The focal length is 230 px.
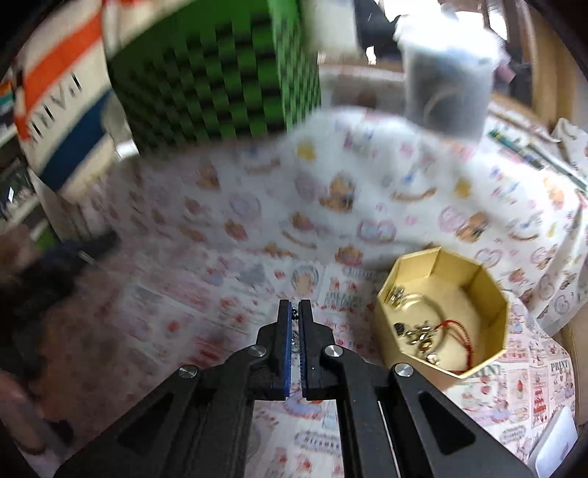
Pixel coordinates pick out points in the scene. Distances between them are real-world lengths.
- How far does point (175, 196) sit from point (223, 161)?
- 9.6 cm.
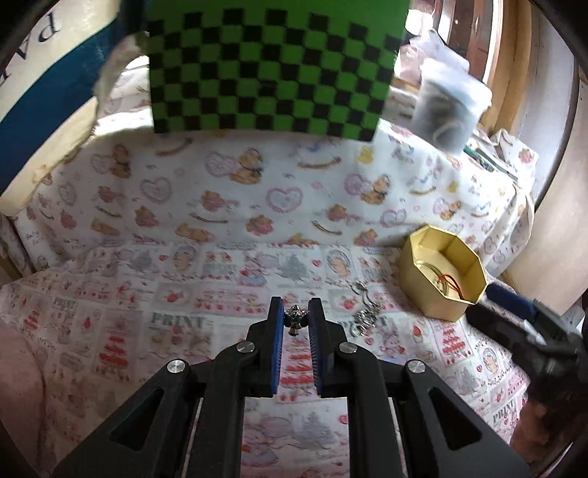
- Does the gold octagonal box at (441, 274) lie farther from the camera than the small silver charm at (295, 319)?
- Yes.
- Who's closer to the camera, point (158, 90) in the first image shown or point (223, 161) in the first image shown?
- Point (158, 90) in the first image shown.
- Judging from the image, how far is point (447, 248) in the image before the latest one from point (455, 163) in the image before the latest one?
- 8.8 cm.
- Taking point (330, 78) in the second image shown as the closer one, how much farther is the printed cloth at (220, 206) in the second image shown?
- 9.8 cm.
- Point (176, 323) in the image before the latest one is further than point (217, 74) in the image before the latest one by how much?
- 7.8 cm.
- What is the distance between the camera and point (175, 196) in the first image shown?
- 24.6 cm.
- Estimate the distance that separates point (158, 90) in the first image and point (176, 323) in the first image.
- 21.9 cm.
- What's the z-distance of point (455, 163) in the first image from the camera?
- 12.9 cm.
